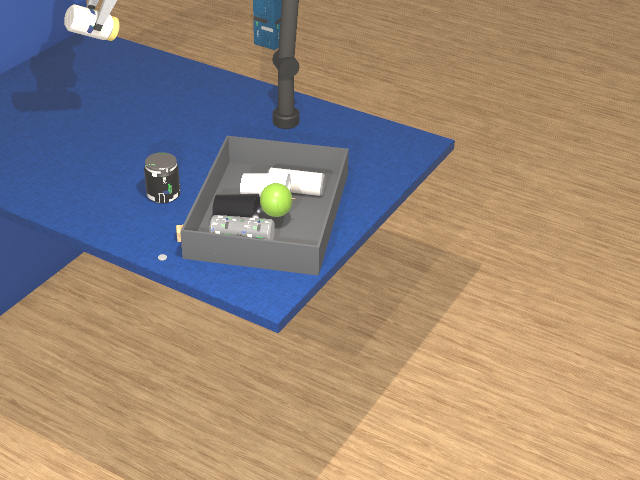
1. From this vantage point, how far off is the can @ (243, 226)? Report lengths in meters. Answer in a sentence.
The can @ (243, 226) sits 2.2 metres from the camera.
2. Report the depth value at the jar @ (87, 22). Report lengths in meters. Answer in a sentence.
The range from the camera to the jar @ (87, 22) is 2.3 metres.
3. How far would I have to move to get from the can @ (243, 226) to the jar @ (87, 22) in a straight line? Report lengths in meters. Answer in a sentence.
The estimated distance from the jar @ (87, 22) to the can @ (243, 226) is 0.6 metres.
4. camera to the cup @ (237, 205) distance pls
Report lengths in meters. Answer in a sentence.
Judging by eye, the cup @ (237, 205) is 2.3 metres from the camera.
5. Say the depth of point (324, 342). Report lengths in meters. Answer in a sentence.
Looking through the camera, point (324, 342) is about 3.2 metres away.
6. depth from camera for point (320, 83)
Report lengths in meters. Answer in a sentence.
Point (320, 83) sits 4.5 metres from the camera.
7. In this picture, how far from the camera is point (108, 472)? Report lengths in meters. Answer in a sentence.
The camera sees point (108, 472) at a depth of 2.8 metres.
